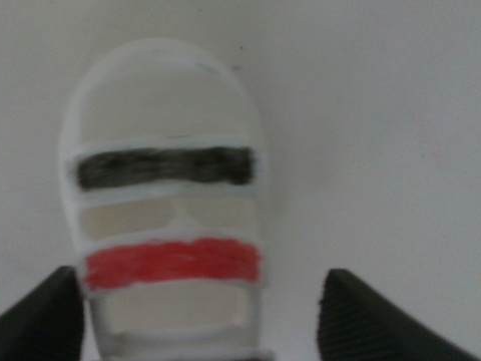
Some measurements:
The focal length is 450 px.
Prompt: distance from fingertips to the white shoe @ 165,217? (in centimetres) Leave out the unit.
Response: 2.8

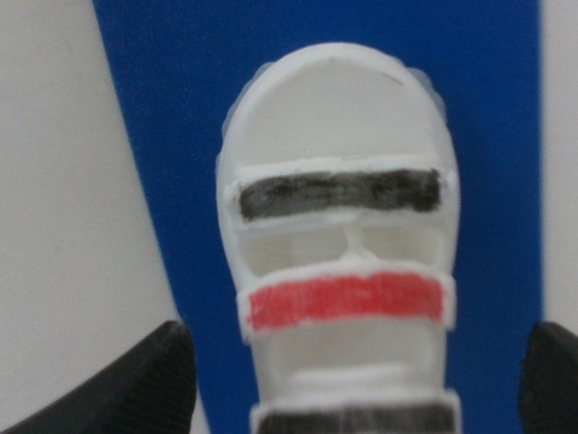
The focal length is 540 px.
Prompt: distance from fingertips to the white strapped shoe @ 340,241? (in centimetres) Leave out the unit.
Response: 2.6

